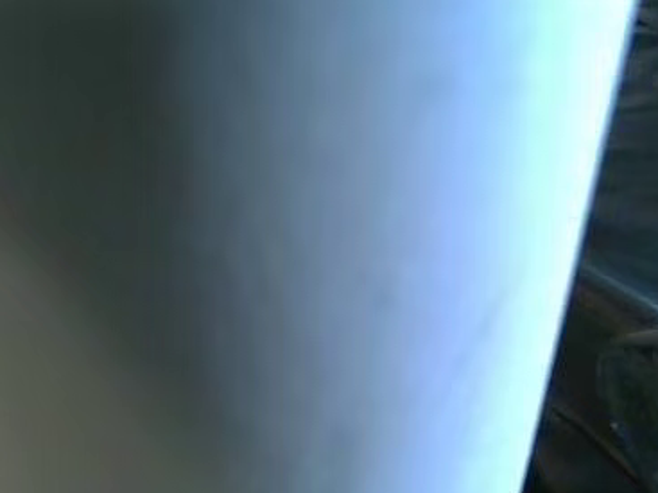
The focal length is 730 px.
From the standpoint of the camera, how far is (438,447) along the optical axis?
0.146 feet

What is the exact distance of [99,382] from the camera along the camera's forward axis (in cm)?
3.8

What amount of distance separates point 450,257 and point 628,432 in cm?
4.7

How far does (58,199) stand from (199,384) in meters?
0.012

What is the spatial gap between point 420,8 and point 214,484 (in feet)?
0.090

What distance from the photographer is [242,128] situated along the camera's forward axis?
0.034 metres

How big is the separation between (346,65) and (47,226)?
1.6cm

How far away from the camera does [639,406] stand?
7.9 centimetres

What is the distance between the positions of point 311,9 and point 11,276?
20 millimetres

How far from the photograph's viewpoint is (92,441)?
40 millimetres

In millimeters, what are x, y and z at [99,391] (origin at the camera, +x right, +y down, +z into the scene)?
(-12, 8, 38)

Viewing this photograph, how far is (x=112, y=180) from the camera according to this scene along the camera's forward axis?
0.112 ft

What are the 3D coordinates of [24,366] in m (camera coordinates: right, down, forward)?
(-0.016, 0.006, 0.039)

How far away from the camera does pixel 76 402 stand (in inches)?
1.53

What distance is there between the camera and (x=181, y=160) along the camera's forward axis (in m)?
0.034

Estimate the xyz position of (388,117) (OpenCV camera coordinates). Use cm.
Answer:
(0.3, -0.6, 3.6)

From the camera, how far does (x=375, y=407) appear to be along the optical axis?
0.041m
